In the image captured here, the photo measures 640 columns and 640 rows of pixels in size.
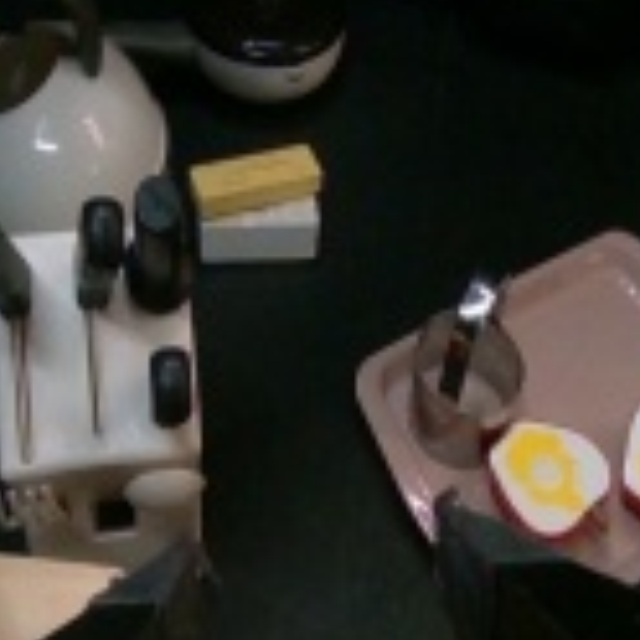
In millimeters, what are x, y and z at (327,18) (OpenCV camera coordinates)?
(5, -154, 571)

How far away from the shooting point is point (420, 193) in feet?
1.76

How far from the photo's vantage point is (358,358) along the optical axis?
45.5 cm

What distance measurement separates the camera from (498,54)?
2.070 feet

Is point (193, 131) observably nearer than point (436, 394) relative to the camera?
No

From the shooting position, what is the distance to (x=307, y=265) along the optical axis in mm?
490

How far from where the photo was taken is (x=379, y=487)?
409 millimetres

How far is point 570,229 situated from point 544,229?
0.02 meters

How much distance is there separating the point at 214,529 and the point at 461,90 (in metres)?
0.33

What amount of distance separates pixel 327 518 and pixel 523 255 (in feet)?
0.65

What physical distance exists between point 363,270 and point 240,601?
18.3cm

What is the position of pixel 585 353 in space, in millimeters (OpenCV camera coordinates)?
(154, 15, 471)

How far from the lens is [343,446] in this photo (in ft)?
1.38

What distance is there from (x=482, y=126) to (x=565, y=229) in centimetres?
8.9

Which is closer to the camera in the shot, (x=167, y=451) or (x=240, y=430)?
(x=167, y=451)

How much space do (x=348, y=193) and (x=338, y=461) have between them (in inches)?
6.38

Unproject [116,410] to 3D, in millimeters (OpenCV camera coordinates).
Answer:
(-70, 23, 275)

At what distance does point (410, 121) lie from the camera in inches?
22.61

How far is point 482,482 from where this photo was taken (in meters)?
0.41

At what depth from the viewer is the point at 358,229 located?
0.51 m

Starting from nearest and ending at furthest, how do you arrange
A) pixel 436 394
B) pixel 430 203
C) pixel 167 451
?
1. pixel 167 451
2. pixel 436 394
3. pixel 430 203

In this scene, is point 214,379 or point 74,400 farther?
point 214,379

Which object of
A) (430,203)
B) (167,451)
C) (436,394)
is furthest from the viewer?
(430,203)
